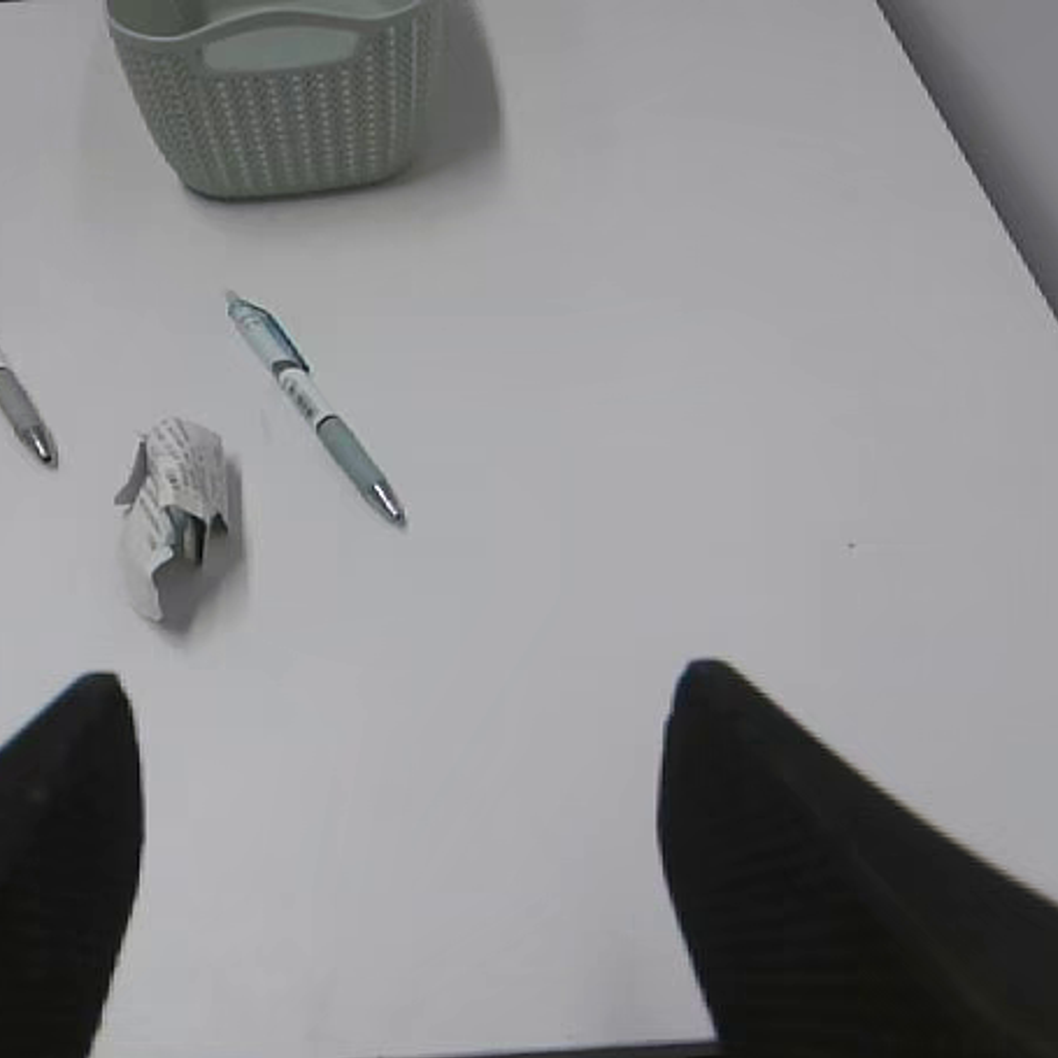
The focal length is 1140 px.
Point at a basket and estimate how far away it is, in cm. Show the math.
Pixel: (263, 98)
Opposite edges: (136, 98), (431, 98)
Size in pixels = 431 - 136 = 295 px
Physical size: about 12.9 cm
Distance from the camera = focal length * physical size / size in pixels = 1140 * 12.9 / 295 = 49.9 cm
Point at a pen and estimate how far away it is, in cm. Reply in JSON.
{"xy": [259, 326], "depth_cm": 48.0}
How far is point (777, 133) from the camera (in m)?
0.55
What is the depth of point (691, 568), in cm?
40.2
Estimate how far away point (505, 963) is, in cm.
32.5
